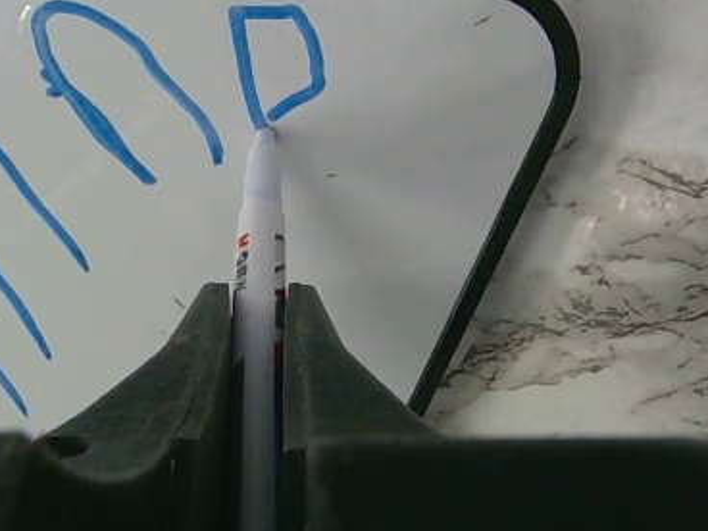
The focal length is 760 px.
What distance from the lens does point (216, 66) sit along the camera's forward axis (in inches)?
6.73

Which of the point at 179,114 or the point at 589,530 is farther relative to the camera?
the point at 179,114

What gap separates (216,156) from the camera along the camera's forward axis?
181 mm

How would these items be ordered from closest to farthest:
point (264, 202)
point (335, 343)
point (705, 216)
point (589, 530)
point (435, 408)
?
point (589, 530) < point (335, 343) < point (264, 202) < point (705, 216) < point (435, 408)

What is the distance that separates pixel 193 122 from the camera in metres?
0.18

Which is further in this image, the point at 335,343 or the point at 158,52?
the point at 158,52

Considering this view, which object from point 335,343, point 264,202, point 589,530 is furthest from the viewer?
point 264,202

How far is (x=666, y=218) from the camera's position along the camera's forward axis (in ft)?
0.63

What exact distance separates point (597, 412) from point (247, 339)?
0.426ft

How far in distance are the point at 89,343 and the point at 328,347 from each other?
0.387 feet

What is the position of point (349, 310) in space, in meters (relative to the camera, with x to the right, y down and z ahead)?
(-0.002, 0.012, 0.201)

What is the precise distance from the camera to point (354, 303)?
0.656 ft

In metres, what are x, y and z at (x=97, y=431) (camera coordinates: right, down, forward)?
(-0.026, 0.017, 0.076)

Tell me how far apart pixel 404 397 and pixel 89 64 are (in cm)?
11.9

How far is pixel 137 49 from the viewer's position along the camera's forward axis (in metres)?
0.17

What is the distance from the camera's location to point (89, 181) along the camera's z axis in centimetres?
18.2

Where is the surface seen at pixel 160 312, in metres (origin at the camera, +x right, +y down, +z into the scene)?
(-0.052, 0.012, 0.201)

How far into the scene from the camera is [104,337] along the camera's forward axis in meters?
0.20

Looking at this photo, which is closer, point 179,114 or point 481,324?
point 179,114

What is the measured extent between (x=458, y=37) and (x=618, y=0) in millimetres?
51

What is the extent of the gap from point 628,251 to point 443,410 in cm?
7.6

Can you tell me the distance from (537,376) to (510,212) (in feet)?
0.18

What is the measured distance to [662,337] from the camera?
19.6 cm
